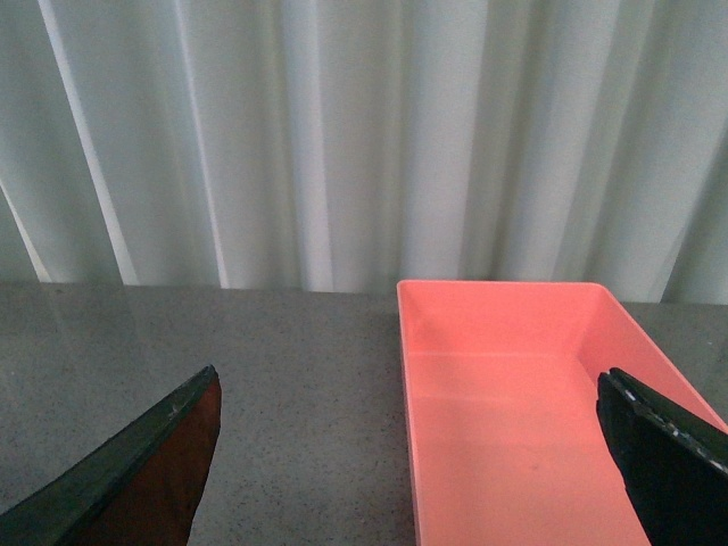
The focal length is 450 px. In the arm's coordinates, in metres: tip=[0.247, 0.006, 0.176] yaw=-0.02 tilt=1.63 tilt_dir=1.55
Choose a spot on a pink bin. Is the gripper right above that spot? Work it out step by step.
Pink bin: at (511, 410)
Going straight down, the gripper lands: below the image
Gap right in the image ≈ 0.145 m
Gap up in the image ≈ 0.293 m
Image right, in the arm's axes = (cos(yaw), sin(yaw)) = (cos(-0.02), sin(-0.02)) = (1.000, -0.020)
Image up, in the arm's axes = (-sin(yaw), cos(yaw)) = (0.020, 1.000)
Move = gap right × image right + gap up × image up = 0.145 × (1.000, -0.020) + 0.293 × (0.020, 1.000) = (0.151, 0.290) m
Goal = tip + move = (0.247, 0.006) + (0.151, 0.290) = (0.398, 0.296) m
Distance to move = √(0.151² + 0.290²) = 0.327 m
Lined up (within 0.02 m)? 0.327 ≥ 0.02, so no
